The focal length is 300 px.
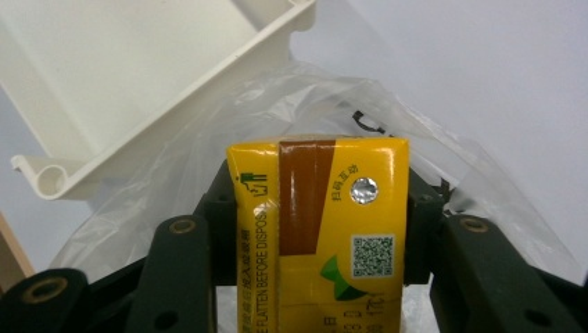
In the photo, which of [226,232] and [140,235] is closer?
[226,232]

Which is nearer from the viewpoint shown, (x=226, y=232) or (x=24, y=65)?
(x=226, y=232)

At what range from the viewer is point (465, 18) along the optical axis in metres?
0.247

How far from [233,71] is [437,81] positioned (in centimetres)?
16.3

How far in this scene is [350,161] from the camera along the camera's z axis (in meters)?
0.073

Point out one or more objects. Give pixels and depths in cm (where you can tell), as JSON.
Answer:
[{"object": "clear plastic bag", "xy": [477, 182]}, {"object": "white tray", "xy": [126, 90], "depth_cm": 25.2}, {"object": "yellow drink carton", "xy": [319, 229], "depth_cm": 7.5}]

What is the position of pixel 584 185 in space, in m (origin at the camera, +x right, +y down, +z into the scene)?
(0.214, 0.014, 0.220)

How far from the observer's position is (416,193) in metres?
0.080

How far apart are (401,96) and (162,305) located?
0.763ft

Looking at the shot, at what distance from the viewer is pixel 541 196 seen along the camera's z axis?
0.222 meters

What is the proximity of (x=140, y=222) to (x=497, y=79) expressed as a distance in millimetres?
278

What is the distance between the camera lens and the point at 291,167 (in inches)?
2.88

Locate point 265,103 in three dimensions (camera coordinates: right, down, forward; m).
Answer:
(-0.015, -0.034, 0.162)

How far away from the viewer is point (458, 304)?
6.4 centimetres

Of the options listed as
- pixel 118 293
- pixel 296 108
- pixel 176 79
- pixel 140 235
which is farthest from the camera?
pixel 176 79

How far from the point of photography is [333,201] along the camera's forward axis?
0.242 feet

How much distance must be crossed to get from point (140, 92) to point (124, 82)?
0.018m

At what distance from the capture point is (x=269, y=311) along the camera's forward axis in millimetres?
77
